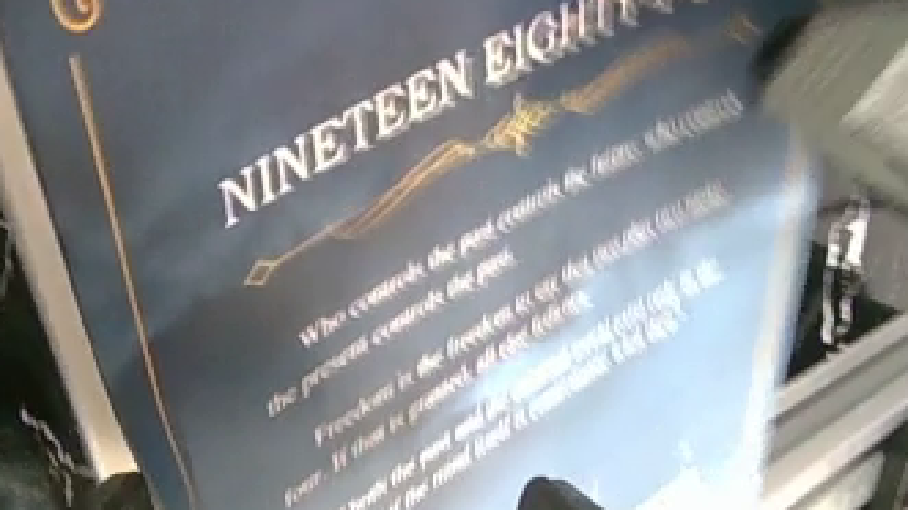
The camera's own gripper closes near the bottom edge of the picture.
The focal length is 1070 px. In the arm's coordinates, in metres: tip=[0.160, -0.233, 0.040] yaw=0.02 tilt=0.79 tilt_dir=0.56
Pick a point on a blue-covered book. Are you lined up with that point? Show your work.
Blue-covered book: pixel (360, 1)
Going straight down, the gripper lands at: (308, 464)
Error right in the image ≈ 0.008 m
Error up in the image ≈ 0.065 m
Image right, in the arm's axes = (cos(yaw), sin(yaw)) = (cos(0.02), sin(0.02)) = (1.000, 0.020)
Image up, in the arm's axes = (-sin(yaw), cos(yaw)) = (-0.020, 1.000)
Move = error right × image right + error up × image up = 0.008 × (1.000, 0.020) + 0.065 × (-0.020, 1.000) = (0.007, 0.065) m
New position = tip + move = (0.160, -0.233) + (0.007, 0.065) = (0.167, -0.168) m
Length of the move = √(0.007² + 0.065²) = 0.065 m
Lined up (within 0.02 m)? 0.065 ≥ 0.02, so no
